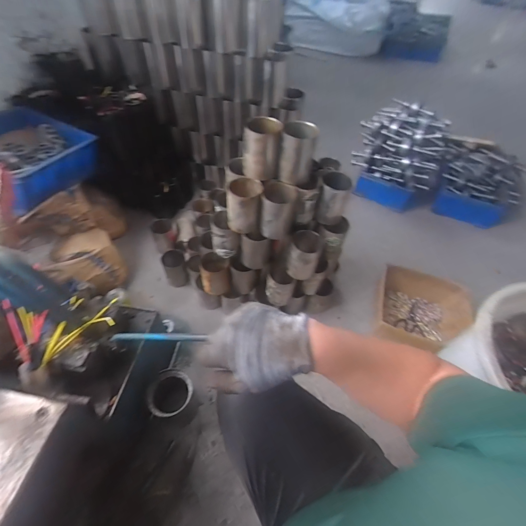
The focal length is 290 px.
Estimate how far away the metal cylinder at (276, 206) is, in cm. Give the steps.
Endpoints: (282, 182), (270, 240)
True span: about 16.3 cm
Span in the image = sqrt((282 - 270)^2 + (240 - 182)^2) = 59 px
Depth = focal length * true span / span in the image = 290 * 16.3 / 59 = 80.1 cm
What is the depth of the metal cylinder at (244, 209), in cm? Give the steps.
Endpoints: (247, 177), (237, 233)
True span: about 16.2 cm
Span in the image = sqrt((247 - 237)^2 + (233 - 177)^2) = 57 px
Depth = focal length * true span / span in the image = 290 * 16.2 / 57 = 82.4 cm
